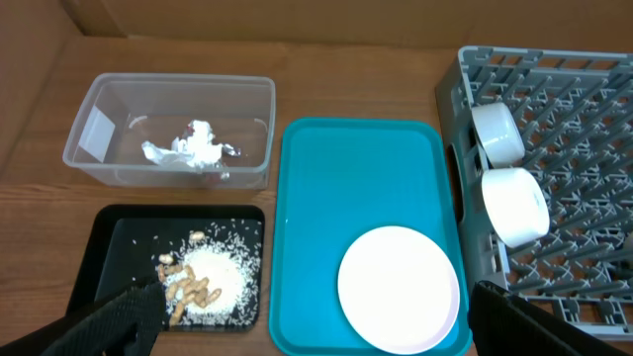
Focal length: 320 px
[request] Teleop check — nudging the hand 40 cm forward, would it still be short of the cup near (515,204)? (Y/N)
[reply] N
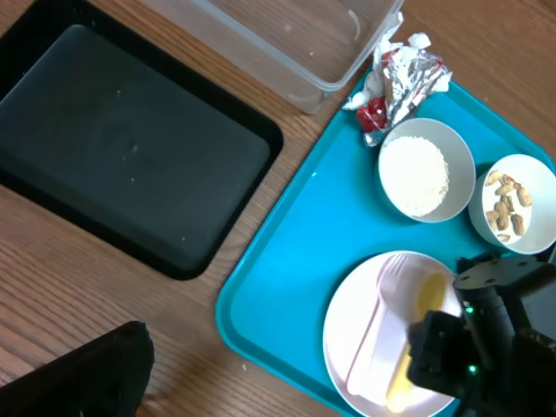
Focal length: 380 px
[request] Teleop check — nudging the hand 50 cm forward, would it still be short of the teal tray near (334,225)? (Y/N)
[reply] N
